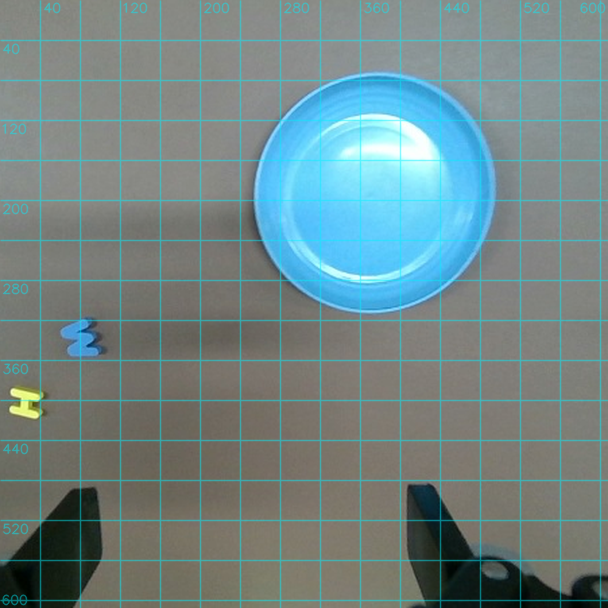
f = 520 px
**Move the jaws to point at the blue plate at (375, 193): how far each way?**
Right: 3.5 inches, then up: 4.7 inches

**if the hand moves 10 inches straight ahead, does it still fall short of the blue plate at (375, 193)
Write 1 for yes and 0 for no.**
1

